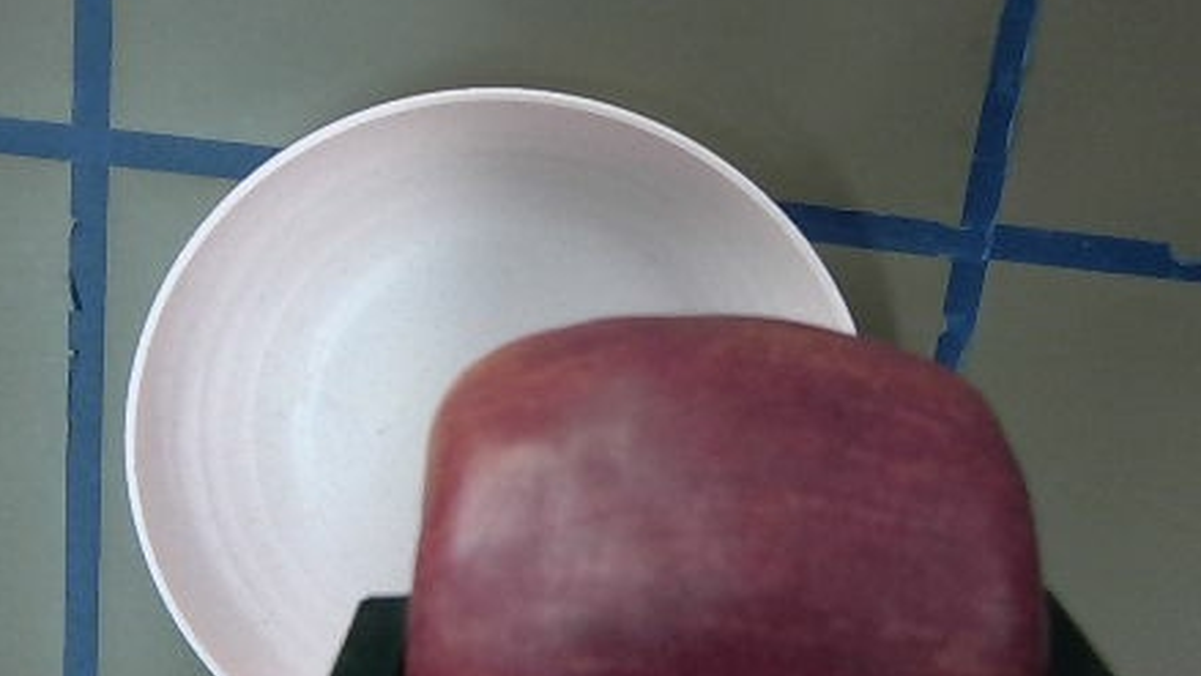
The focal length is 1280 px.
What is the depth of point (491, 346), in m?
0.351
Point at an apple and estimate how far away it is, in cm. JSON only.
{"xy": [731, 636], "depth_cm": 11.6}
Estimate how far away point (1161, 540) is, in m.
0.373
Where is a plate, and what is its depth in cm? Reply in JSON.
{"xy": [444, 225], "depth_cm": 34.0}
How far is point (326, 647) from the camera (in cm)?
36.6
